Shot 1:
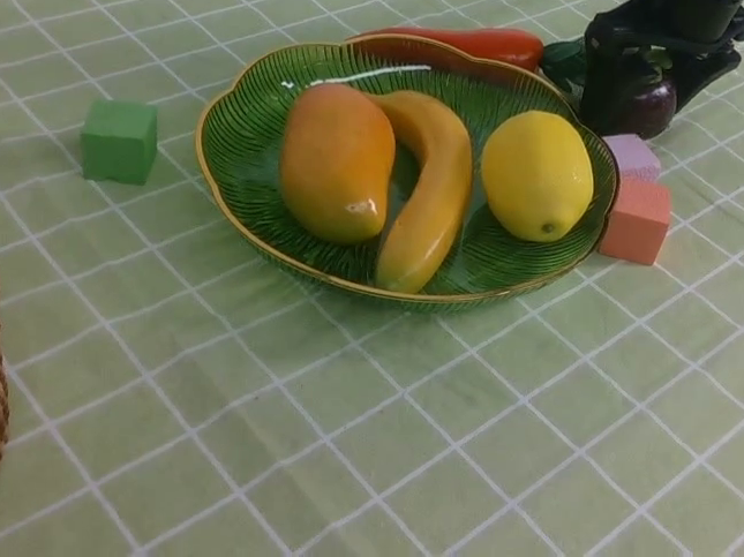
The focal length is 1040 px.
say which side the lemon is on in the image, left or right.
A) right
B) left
A

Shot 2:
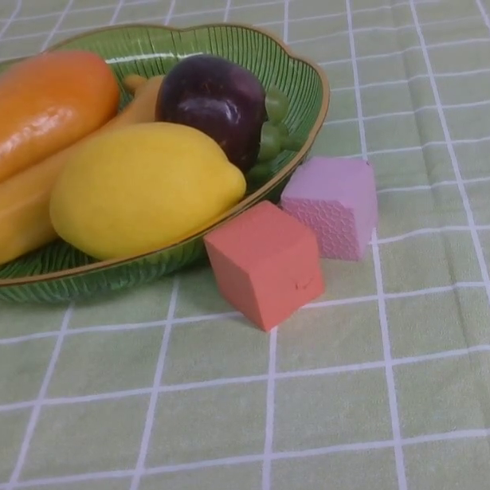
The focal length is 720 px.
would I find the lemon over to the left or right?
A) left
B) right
A

